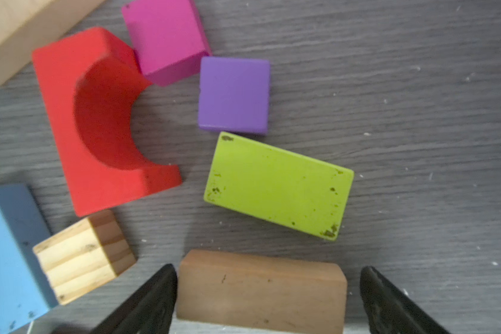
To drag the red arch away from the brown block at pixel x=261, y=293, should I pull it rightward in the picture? No
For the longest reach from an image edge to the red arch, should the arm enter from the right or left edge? Right
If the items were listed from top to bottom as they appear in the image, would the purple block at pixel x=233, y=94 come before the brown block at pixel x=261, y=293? Yes
